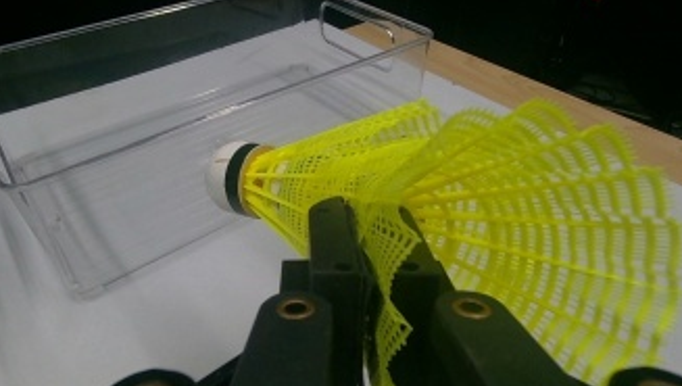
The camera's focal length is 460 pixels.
[request] I'd like the distance from the camera to the crushed skirt at (x=503, y=207). Report lengths in centimeters. Return JSON.
[reply] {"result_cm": 13.7}
[request] the depth at the surface at (x=290, y=190)? Report lengths in centimeters. Return JSON.
[reply] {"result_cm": 13.1}
[request] Which has the larger depth value, the surface at (x=259, y=228) or the surface at (x=157, y=174)? Return JSON.
[reply] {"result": "surface at (x=259, y=228)"}
[request] The surface at (x=507, y=32) and the crushed skirt at (x=503, y=207): distance? Report lengths in centimeters. Return JSON.
[reply] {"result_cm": 145.2}
[request] Guess how far the surface at (x=418, y=63) is from the lens. Report lengths in centimeters. Return JSON.
[reply] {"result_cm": 29.9}
[request] Straight-line distance, the surface at (x=603, y=364) to the surface at (x=253, y=282)? Report lengths in centimeters. Return JSON.
[reply] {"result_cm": 16.8}
